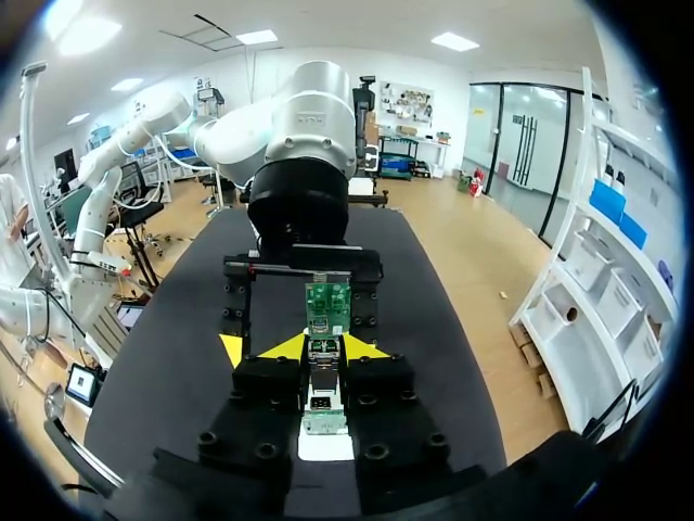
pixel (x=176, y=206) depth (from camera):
280.4 cm
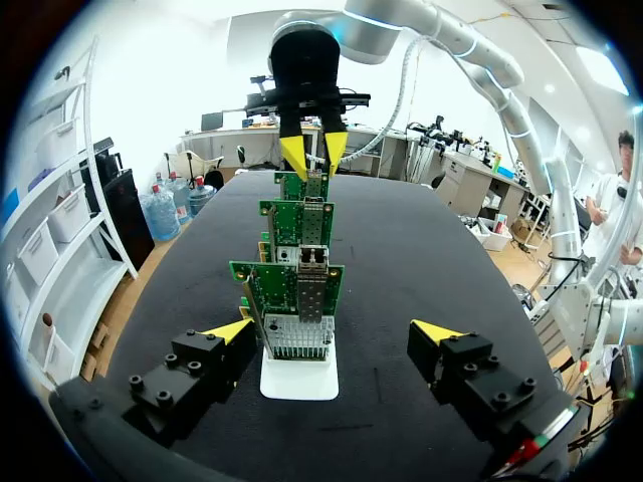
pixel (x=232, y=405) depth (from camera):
15.2 cm
